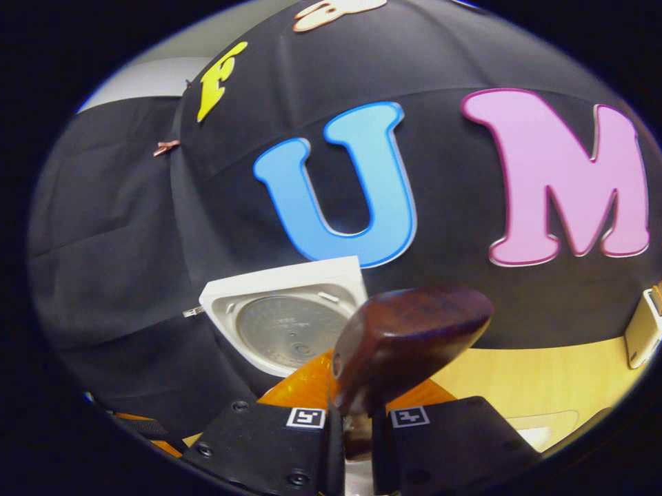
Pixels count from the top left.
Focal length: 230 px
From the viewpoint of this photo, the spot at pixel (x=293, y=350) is 30.0 centimetres away.
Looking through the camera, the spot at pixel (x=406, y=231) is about 32.8 centimetres away.
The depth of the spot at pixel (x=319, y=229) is 41.0 centimetres.
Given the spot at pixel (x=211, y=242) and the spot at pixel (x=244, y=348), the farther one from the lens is the spot at pixel (x=211, y=242).
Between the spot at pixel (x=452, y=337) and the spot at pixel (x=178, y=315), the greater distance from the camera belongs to the spot at pixel (x=178, y=315).
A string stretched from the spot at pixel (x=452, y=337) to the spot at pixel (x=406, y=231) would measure 29.9 centimetres.
